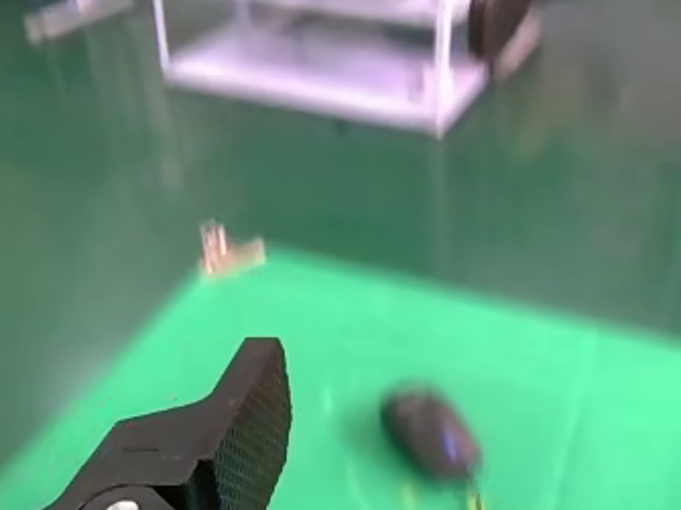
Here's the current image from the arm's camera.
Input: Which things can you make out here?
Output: A dark rounded object, a white frame, a small pale bracket-like piece and a black gripper
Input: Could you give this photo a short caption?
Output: Gripper above a green surface
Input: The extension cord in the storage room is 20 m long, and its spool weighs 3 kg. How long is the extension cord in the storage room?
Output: 20 m
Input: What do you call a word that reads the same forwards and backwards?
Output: A palindrome
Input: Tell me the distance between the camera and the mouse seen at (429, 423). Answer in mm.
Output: 683 millimeters.
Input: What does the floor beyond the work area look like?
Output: It is dark green and looks smooth and slightly shiny.
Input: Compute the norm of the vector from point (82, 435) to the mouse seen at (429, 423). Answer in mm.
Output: 277 millimeters.
